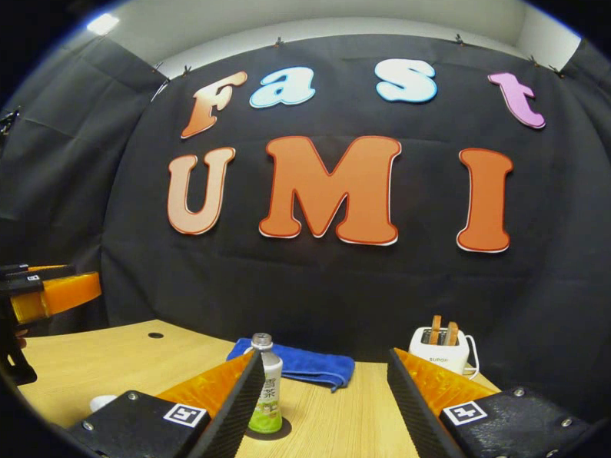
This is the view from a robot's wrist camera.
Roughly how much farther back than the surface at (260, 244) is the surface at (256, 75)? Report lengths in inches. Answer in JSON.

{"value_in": 6.6}

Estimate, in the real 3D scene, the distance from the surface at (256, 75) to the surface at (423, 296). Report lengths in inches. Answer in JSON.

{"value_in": 40.9}

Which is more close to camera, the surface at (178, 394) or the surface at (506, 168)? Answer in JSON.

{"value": "surface at (178, 394)"}

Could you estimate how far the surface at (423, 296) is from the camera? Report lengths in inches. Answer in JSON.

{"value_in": 20.0}

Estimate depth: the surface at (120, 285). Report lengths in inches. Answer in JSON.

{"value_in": 26.8}

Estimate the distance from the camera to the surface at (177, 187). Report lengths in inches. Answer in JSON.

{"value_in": 28.7}

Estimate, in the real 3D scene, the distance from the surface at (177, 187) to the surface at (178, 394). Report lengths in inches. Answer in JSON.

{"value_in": 31.0}

